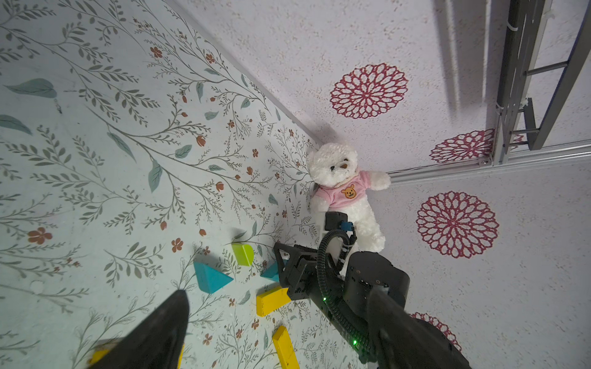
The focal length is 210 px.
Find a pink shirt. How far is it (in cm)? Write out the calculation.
Pixel: (341, 196)
Edges: (324, 199), (369, 182)
Span in the image = sqrt((369 - 324)**2 + (199 - 182)**2) = 48 px
Physical span ~ 13.3 cm
Distance from the camera = focal length * physical span / span in the image = 210 * 13.3 / 48 = 58.2 cm
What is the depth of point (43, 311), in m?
0.188
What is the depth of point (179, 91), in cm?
31.9
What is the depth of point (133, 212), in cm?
25.2
